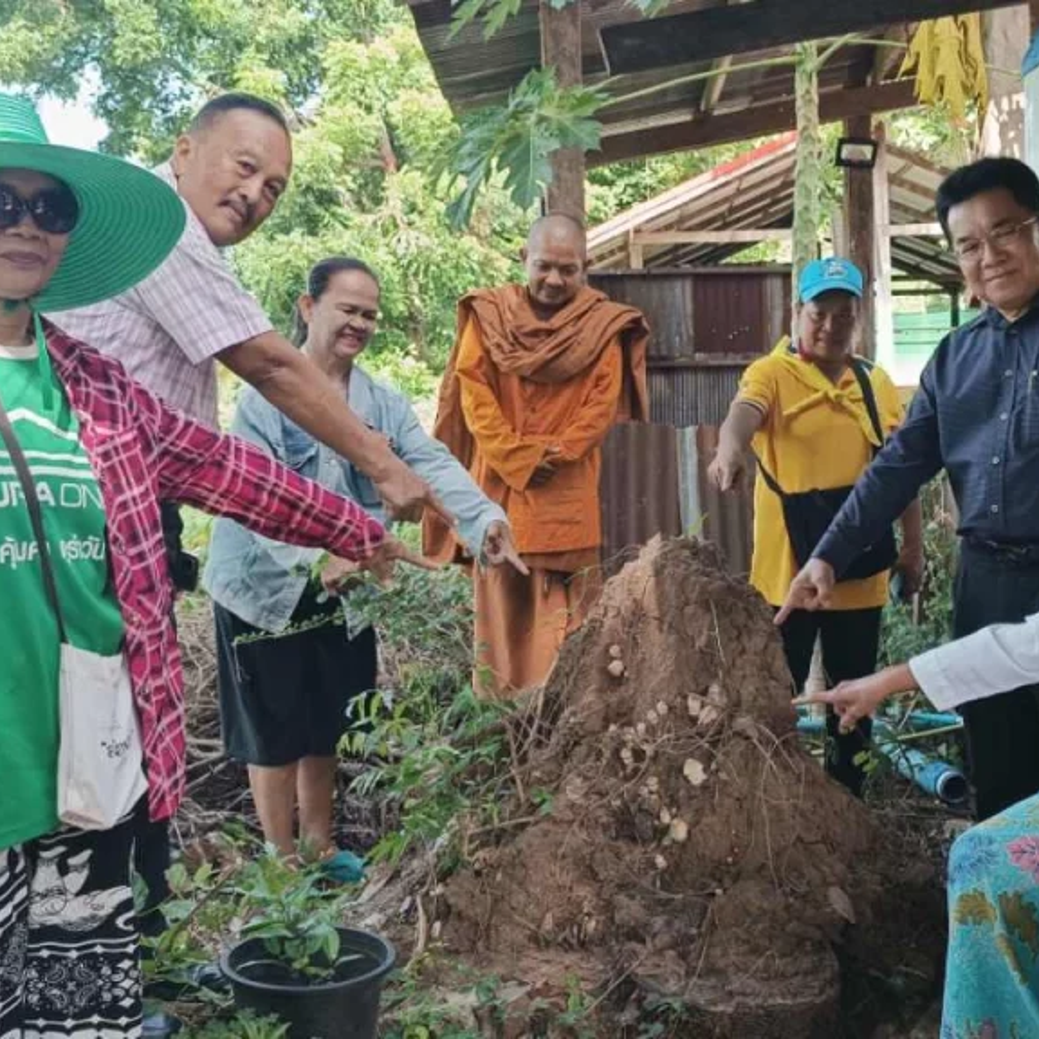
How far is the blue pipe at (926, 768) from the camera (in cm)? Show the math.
Edge pixels: (875, 724), (958, 724)
Actual size ≈ 26.5 cm
Size in the image = 958 - 875 = 83 px
Focal length ≈ 1300 px
Distance from the camera = focal length · actual size / size in the image = 1300 · 26.5 / 83 = 415.1 cm
